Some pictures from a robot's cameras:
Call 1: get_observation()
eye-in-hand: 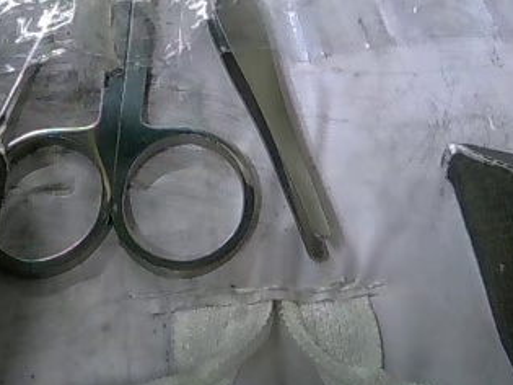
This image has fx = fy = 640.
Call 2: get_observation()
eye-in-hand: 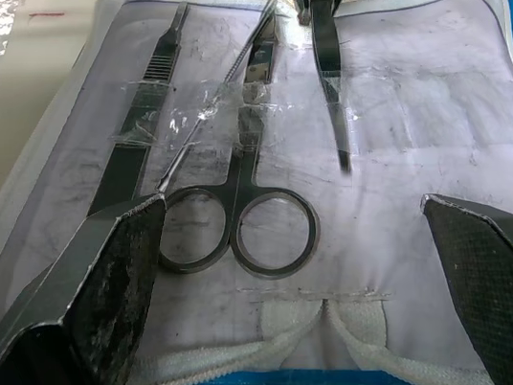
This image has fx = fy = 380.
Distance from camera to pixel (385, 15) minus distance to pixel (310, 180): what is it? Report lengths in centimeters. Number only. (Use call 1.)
2.1

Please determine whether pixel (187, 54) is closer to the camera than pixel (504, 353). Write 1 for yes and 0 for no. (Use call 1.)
0

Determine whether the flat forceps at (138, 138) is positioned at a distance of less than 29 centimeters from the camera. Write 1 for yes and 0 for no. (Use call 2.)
1

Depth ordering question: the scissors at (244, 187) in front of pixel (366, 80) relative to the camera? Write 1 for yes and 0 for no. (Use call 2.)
1

